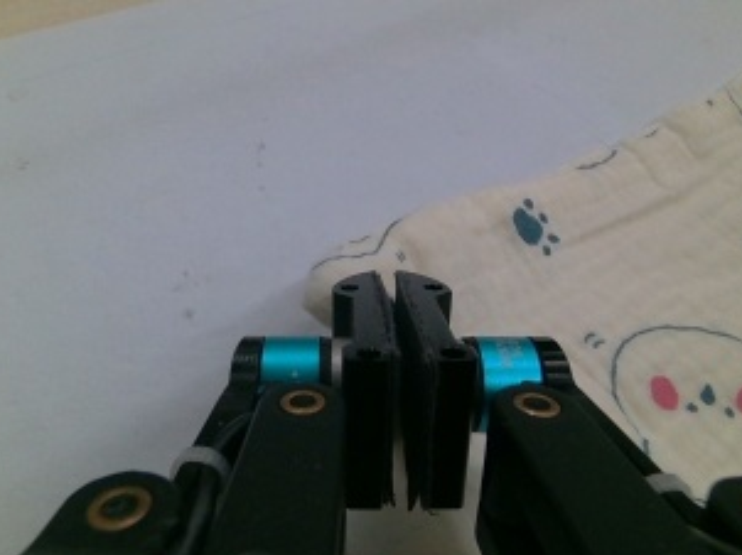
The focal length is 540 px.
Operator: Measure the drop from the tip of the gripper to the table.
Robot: 2.1 centimeters
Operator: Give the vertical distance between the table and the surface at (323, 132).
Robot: 0.0 centimeters
